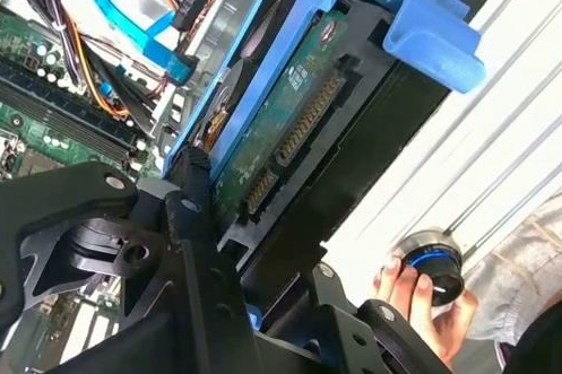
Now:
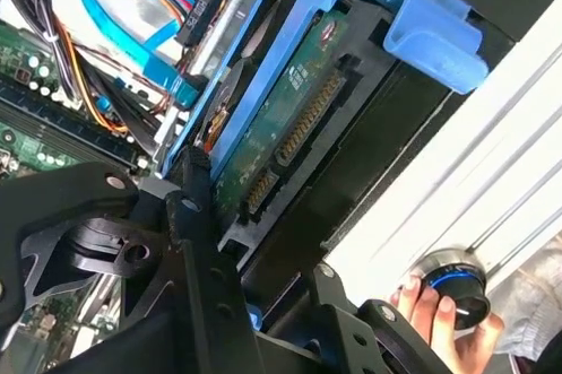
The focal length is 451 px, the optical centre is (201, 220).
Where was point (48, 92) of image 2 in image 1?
[54, 78]
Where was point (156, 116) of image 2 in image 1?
[154, 101]
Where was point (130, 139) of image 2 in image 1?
[130, 123]
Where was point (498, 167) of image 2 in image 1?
[472, 153]
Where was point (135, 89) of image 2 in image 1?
[134, 77]
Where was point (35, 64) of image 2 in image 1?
[43, 53]
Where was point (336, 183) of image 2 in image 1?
moved
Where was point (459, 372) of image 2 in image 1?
[437, 345]
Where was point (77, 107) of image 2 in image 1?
[81, 93]
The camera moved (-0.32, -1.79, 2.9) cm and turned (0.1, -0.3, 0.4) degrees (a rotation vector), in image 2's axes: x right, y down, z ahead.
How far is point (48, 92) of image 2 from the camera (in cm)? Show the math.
Same point in image 1: (54, 78)
Lens distortion: small
With the camera's turn undone = (54, 78) rotated by (-0.1, 0.3, -0.4) degrees = (56, 80)
Shift in y = 80 - 92 = -12 px
Pixels from centre = 80 - 220 = -140 px
Depth = (focal length × move down - pixels from centre × move ahead) / shift = (451 × (-1.79) - (-140) × 2.9) / (-12) = (-807.29 - (-406)) / (-12) = -401.29 / (-12) = 33.4 cm
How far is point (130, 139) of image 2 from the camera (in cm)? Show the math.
Same point in image 1: (130, 123)
Lens distortion: small
With the camera's turn undone = (130, 123) rotated by (-0.1, 0.3, -0.4) degrees = (132, 124)
Shift in y = 124 - 139 = -15 px
Pixels from centre = 124 - 220 = -96 px
Depth = (focal length × move down - pixels from centre × move ahead) / shift = (451 × (-1.79) - (-96) × 2.9) / (-15) = (-807.29 - (-278.4)) / (-15) = -528.89 / (-15) = 35.3 cm
